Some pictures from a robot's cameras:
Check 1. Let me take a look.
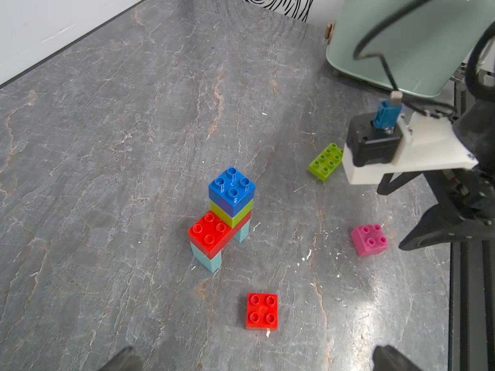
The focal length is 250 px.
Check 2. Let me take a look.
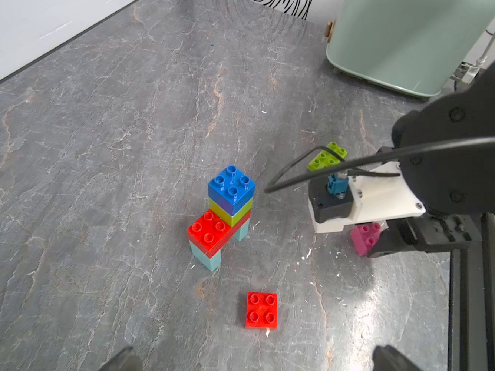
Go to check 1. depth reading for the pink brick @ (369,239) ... 30.3 centimeters.
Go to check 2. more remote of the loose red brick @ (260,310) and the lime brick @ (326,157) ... The lime brick.
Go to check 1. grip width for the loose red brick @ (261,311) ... 3.2 centimeters.
